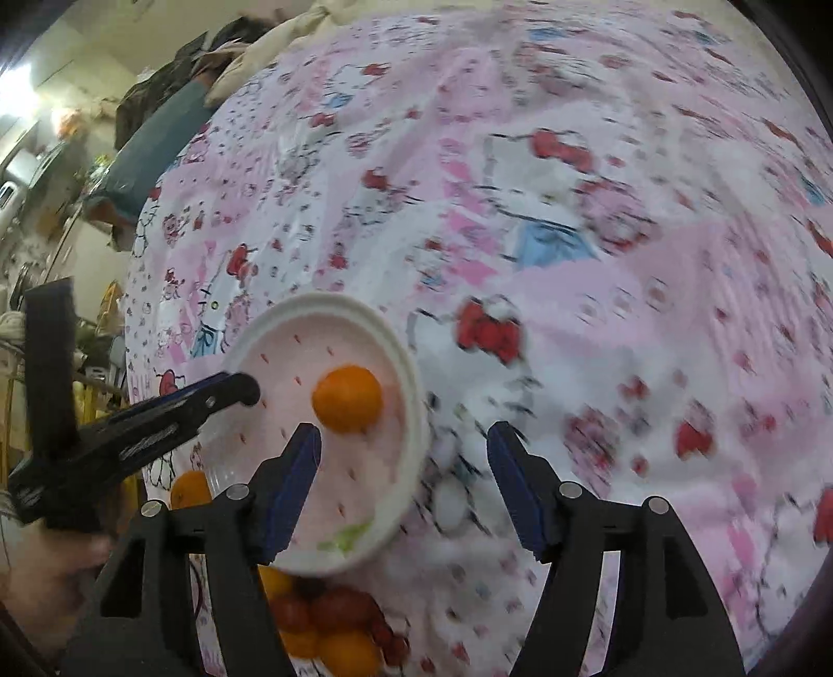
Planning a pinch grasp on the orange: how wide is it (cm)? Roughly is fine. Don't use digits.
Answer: four centimetres
